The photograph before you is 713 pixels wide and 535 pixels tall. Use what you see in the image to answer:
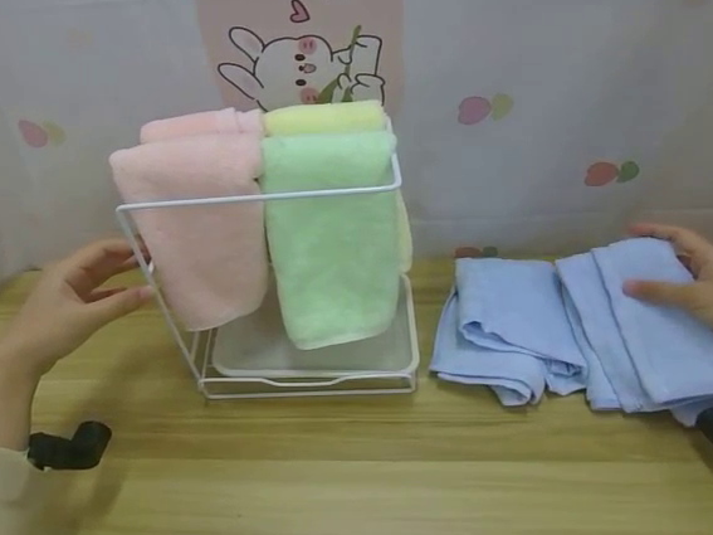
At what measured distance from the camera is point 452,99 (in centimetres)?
54.3

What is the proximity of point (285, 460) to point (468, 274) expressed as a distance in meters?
0.263

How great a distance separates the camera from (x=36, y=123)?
545mm

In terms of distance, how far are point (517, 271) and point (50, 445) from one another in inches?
17.93

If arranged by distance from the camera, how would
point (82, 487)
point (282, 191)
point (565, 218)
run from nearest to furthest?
point (282, 191) → point (82, 487) → point (565, 218)

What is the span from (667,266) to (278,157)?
35.8 centimetres

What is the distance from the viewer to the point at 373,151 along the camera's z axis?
40.5 cm

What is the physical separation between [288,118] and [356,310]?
17.7 centimetres

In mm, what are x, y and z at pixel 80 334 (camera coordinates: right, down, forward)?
(-200, 54, 413)

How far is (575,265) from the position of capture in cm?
58.4

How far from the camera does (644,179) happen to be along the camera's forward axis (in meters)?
0.627

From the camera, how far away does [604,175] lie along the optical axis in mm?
619

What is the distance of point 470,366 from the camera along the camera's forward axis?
548 mm

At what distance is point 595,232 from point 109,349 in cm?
55.3

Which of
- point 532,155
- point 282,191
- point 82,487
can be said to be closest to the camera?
point 282,191

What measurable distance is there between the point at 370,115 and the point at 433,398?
295 millimetres

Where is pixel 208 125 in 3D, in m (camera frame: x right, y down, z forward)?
(-0.114, -0.122, 0.441)

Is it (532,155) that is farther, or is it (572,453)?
(532,155)

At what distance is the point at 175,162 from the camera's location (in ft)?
1.311

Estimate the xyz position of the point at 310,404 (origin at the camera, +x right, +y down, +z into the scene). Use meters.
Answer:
(-0.044, 0.142, 0.559)

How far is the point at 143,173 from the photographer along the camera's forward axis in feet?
1.327

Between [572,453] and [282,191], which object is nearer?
[282,191]
